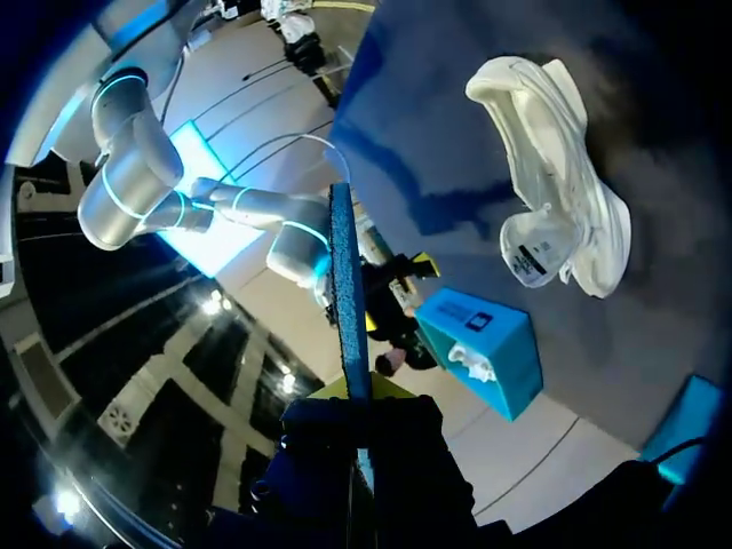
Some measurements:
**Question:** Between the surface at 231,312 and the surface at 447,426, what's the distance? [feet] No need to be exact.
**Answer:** About 17 feet.

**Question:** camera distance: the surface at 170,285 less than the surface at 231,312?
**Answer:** Yes.

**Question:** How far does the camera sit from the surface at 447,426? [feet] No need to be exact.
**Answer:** About 6 feet.

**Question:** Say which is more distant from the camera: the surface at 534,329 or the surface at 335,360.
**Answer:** The surface at 335,360.

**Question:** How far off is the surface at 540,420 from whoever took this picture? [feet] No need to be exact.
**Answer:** About 4 feet.

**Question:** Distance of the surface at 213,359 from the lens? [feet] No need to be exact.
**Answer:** About 13 feet.

